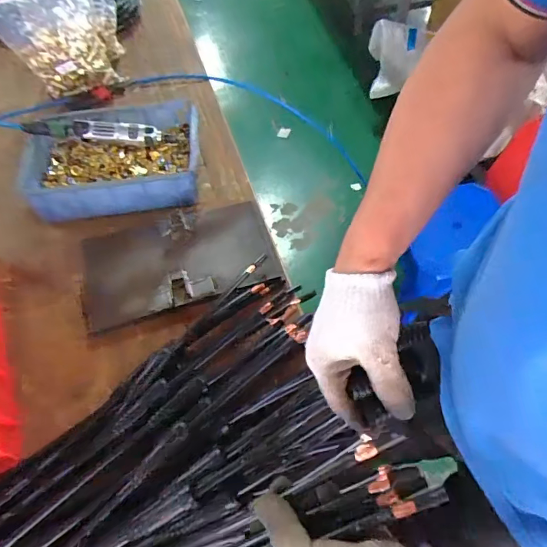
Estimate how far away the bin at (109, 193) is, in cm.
80.3
